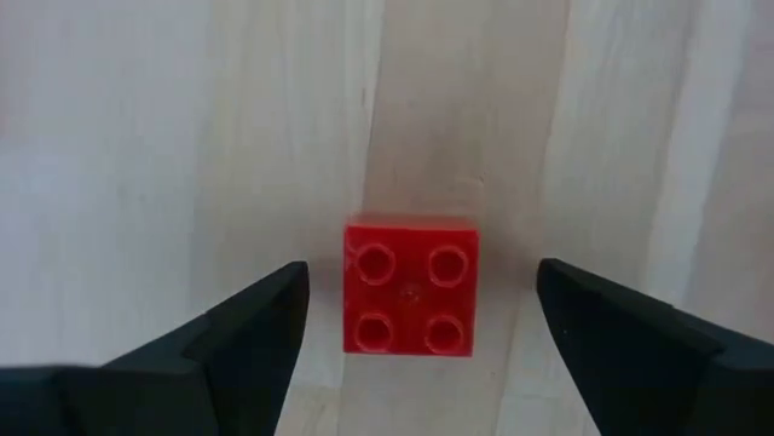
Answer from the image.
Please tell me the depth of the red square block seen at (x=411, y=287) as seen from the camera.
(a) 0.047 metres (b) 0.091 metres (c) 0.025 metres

b

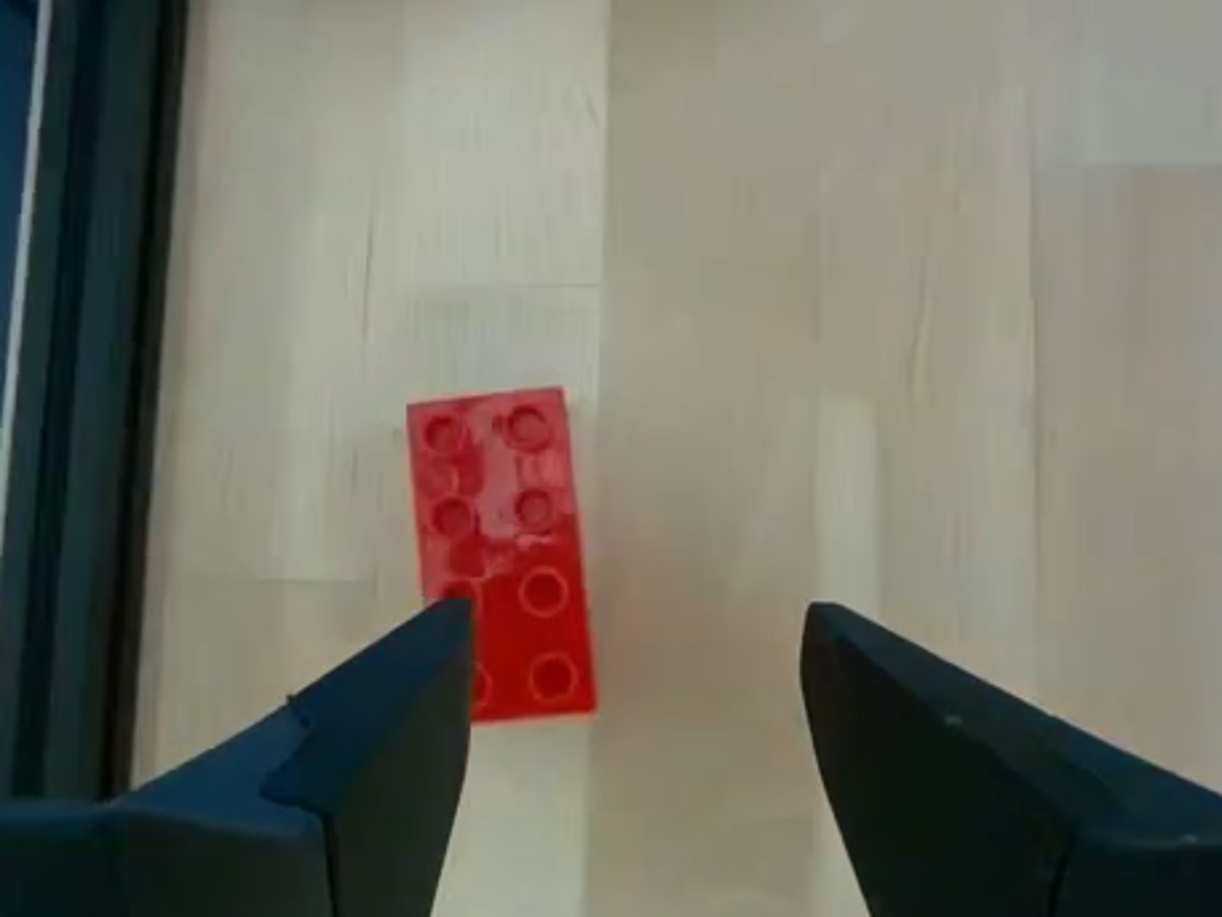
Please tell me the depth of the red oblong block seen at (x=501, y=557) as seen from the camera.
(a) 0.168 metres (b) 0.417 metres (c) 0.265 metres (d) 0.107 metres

a

